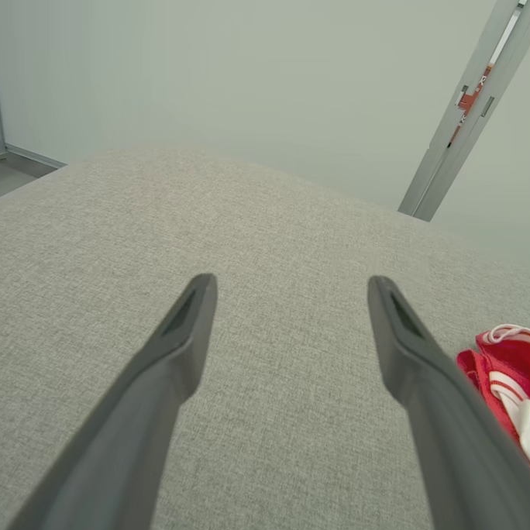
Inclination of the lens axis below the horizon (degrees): 41 degrees
